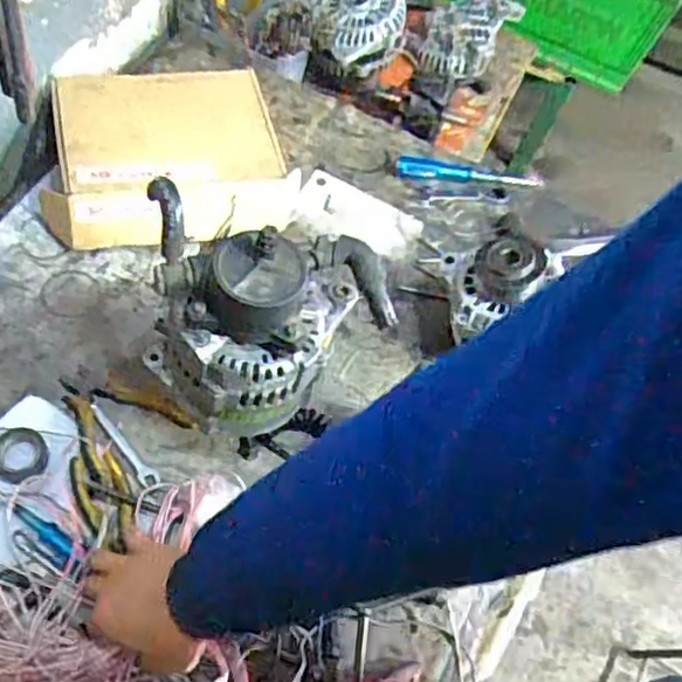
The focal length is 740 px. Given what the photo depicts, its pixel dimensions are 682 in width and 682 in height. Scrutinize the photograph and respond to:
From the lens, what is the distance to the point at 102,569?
58.9cm

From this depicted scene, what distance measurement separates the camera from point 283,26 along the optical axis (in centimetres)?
112.6

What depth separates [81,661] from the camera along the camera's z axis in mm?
556

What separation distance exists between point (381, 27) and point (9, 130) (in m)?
0.571

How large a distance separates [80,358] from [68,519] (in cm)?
20.6

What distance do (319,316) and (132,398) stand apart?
0.242 meters

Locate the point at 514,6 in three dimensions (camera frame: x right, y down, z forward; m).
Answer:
(0.282, -0.580, 1.410)

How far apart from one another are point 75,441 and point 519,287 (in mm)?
476

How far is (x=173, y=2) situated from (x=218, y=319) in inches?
30.32

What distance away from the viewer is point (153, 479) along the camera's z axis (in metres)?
0.727

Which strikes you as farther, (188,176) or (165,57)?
(165,57)

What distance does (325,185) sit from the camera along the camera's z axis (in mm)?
1015

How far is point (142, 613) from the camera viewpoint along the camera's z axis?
550 millimetres

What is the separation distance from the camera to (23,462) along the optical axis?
27.38 inches

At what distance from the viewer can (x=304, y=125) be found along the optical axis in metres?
1.069

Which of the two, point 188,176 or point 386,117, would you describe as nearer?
point 188,176

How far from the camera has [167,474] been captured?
740 millimetres

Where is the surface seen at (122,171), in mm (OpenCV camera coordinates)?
(-263, -202, 857)

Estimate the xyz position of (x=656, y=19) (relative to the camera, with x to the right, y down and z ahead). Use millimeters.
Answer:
(514, -543, 1424)

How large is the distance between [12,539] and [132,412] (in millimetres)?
186
